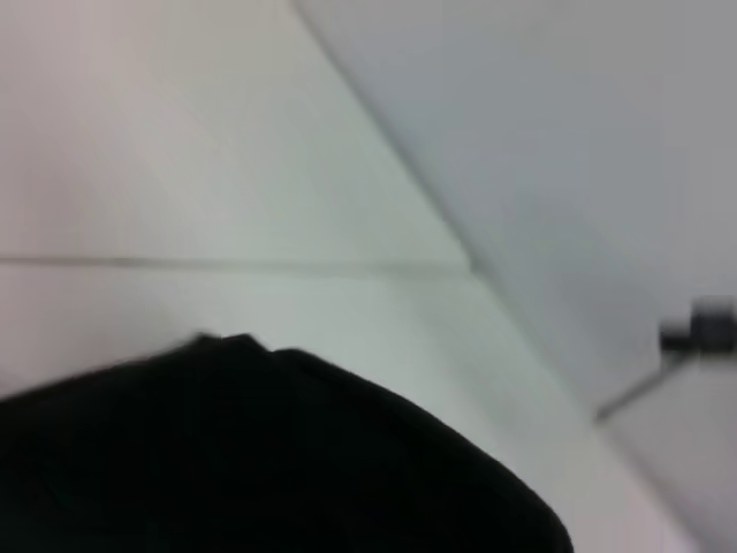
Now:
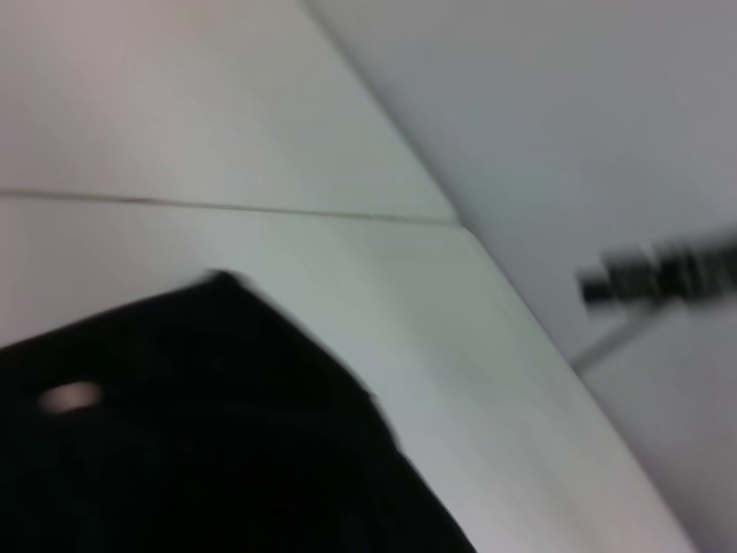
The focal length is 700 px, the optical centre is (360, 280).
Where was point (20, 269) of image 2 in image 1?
out of view
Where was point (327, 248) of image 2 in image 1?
[331, 301]
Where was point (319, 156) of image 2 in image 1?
[324, 201]
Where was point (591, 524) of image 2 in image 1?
out of view
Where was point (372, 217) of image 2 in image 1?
[380, 264]
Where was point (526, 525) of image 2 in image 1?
out of view
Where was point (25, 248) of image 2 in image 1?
out of view
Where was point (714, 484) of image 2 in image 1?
out of view
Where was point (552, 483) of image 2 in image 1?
out of view
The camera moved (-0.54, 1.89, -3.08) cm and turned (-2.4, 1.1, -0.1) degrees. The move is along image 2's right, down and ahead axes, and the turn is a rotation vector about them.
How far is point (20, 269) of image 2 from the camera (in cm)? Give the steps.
Same point in image 1: out of view, so can't triangulate
Depth ~ 32.4 cm
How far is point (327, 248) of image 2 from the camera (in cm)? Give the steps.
Same point in image 1: (331, 301)
Lens distortion: small
Corrected for the turn = (331, 301) rotated by (2.4, -1.1, 0.1) degrees = (318, 272)
Disparity in y = 272 - 248 = 24 px
Pixels from centre = 272 - 280 = -8 px
Depth = (focal length * move down - pixels from centre * move ahead) / disparity = (700 * 1.89 - (-8) * (-3.08)) / 24 = (1323 - 24.64) / 24 = 1298.36 / 24 = 54.1 cm
